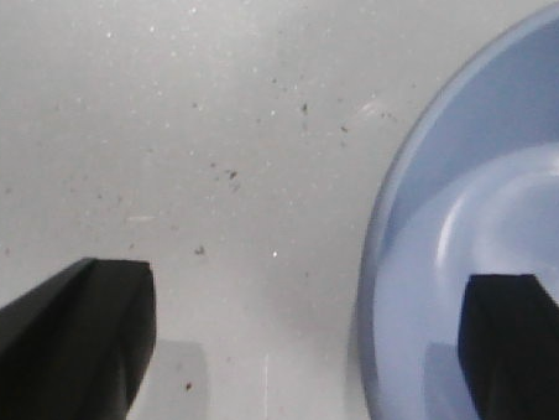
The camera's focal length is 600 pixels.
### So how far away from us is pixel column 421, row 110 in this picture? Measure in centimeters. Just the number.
17.4

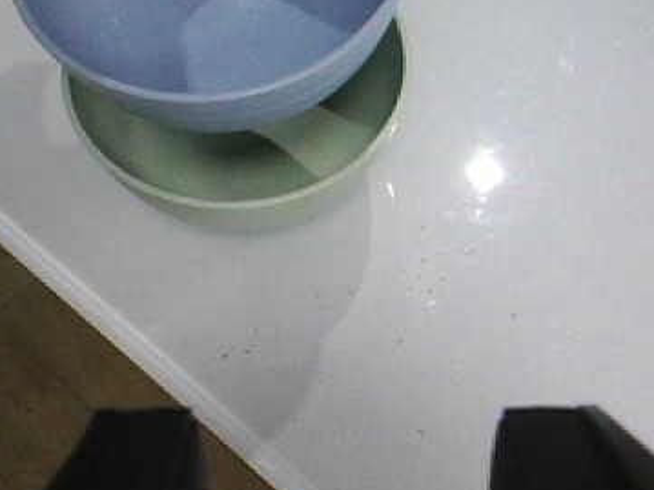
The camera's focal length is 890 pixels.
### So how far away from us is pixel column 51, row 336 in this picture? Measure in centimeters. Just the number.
115.2

